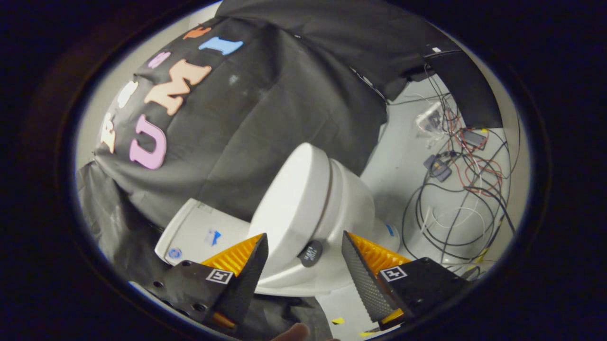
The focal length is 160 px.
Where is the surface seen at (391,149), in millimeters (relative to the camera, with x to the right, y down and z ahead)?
(378, -139, 615)

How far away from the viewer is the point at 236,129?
63.7 centimetres

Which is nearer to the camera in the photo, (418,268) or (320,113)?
(418,268)

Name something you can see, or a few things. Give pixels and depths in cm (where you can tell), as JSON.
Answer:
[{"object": "dark round cap", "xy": [310, 253]}, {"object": "pale floor", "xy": [403, 166], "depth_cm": 50.4}]

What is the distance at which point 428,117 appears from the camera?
0.395m

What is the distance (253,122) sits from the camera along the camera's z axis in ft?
2.139

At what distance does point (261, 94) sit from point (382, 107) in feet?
2.245

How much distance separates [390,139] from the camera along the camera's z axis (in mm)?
660

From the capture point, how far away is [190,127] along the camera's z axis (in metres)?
0.559

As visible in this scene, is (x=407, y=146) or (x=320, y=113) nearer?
(x=407, y=146)

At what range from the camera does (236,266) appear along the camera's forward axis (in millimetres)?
81

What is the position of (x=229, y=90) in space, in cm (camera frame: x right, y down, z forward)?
(-37.9, -48.3, 57.0)

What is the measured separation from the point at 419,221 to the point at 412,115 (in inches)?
22.80

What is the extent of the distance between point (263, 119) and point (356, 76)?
0.613 meters

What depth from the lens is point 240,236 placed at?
443 millimetres

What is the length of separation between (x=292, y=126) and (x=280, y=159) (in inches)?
7.50

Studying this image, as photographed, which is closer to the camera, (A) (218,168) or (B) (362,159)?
(A) (218,168)

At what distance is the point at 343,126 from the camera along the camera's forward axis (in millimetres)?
730
